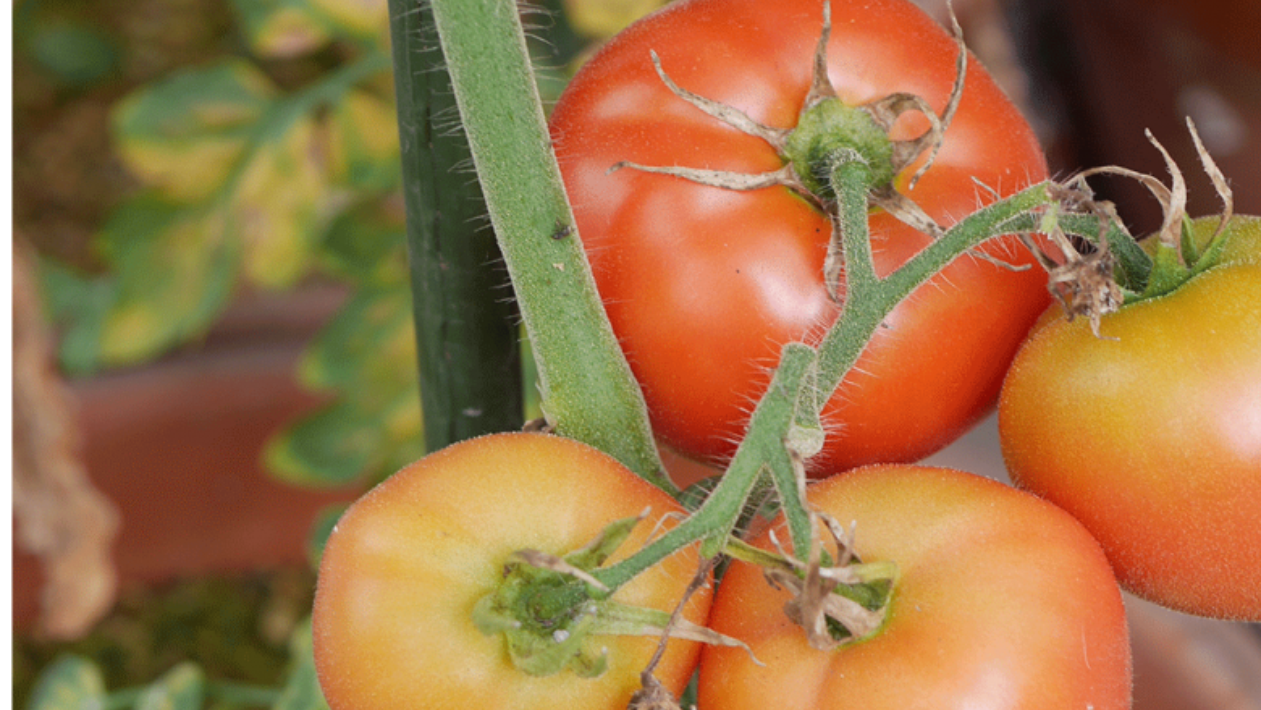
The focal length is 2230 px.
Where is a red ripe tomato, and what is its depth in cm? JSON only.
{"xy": [775, 240], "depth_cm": 33.6}
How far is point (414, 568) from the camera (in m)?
0.304
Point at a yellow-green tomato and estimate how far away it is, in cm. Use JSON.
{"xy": [1239, 424], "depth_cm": 32.2}
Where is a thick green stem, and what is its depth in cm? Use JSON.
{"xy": [519, 157], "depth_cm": 32.5}
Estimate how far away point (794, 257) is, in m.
0.336
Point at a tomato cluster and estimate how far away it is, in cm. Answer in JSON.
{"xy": [936, 568], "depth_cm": 31.1}
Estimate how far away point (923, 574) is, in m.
0.311
